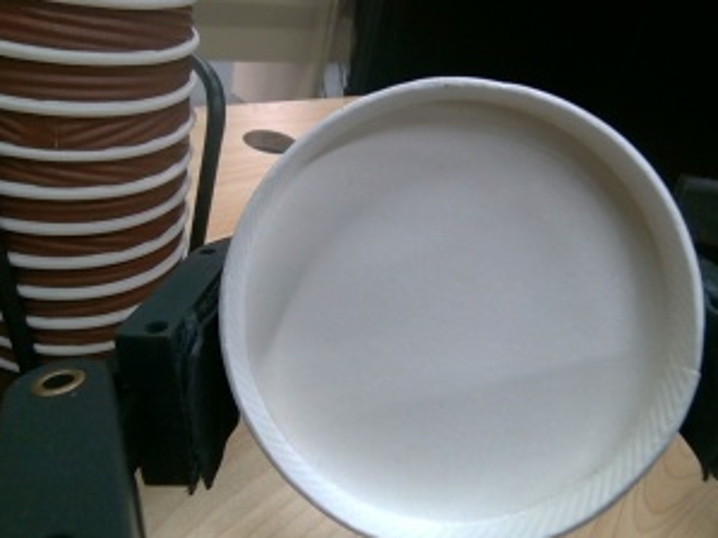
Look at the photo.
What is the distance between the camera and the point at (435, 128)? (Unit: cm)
7.5 centimeters
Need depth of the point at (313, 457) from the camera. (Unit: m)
0.079 meters
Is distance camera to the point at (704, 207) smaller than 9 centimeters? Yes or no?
No
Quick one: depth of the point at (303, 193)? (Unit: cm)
7.7 centimeters
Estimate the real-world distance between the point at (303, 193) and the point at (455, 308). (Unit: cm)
2.9 centimeters
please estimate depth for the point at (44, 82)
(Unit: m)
0.150 meters
